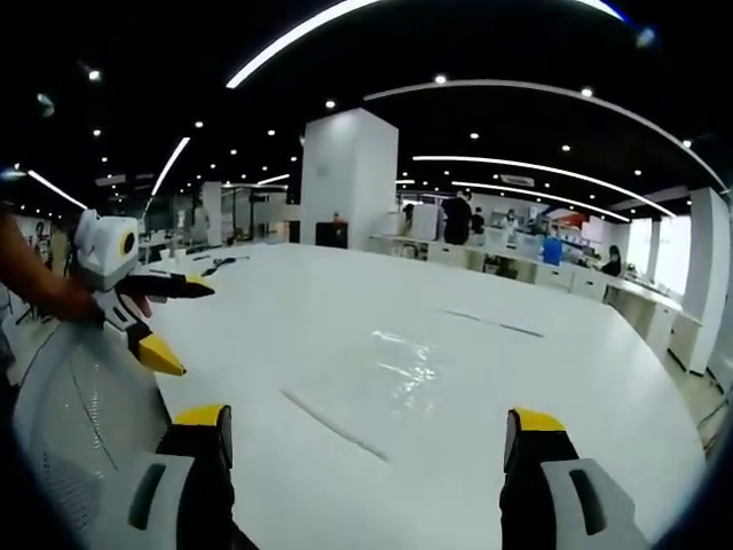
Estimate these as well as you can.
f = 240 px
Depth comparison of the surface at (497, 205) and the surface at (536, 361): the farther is the surface at (497, 205).
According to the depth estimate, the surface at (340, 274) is 0.869 m from the camera.
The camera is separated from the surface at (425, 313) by 0.557 m.
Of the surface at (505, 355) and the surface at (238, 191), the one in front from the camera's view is the surface at (505, 355).
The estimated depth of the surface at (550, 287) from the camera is 1.851 m.
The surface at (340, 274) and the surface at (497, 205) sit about 6.013 m from each other.
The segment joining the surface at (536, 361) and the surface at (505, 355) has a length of 0.065 m.
